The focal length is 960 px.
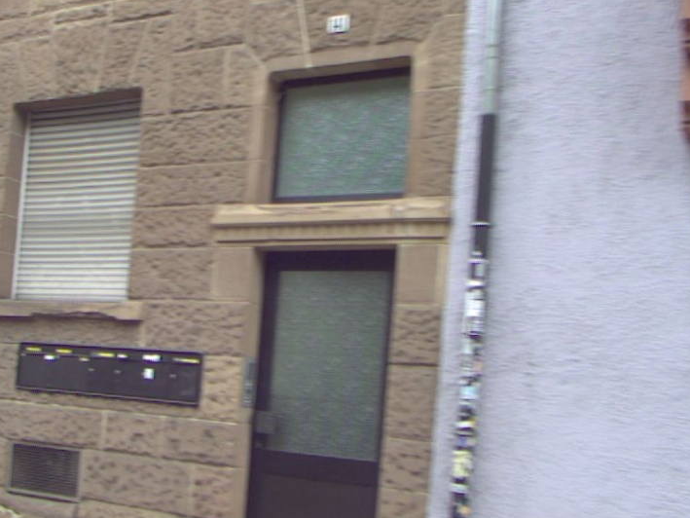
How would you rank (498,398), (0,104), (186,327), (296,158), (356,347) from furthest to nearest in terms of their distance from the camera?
(0,104), (296,158), (186,327), (356,347), (498,398)

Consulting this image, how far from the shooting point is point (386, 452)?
21.1 feet

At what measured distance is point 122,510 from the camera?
7.02 m

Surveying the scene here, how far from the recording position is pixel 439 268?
634cm

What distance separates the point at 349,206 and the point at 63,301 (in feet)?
8.31

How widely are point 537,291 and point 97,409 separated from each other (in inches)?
135

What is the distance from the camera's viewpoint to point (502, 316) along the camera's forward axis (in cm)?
616

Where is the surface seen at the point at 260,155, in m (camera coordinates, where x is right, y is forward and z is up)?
(-0.62, 7.06, 0.72)

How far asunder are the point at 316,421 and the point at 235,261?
126 centimetres

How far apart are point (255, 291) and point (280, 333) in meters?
0.35

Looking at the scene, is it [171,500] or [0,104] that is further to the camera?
[0,104]

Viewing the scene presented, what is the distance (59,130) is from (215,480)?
332 centimetres

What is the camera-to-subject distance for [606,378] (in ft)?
19.3

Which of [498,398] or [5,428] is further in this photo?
[5,428]

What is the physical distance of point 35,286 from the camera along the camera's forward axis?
798 cm

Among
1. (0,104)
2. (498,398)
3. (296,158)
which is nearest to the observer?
(498,398)

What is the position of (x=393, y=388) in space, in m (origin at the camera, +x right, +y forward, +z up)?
(0.31, 6.32, -0.82)

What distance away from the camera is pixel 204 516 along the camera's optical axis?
6721 mm

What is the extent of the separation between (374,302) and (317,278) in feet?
3.92

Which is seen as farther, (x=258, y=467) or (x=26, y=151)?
(x=26, y=151)

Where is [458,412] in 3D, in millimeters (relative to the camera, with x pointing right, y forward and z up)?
(712, 6158, -939)

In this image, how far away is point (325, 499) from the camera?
6625mm

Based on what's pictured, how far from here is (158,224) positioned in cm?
730
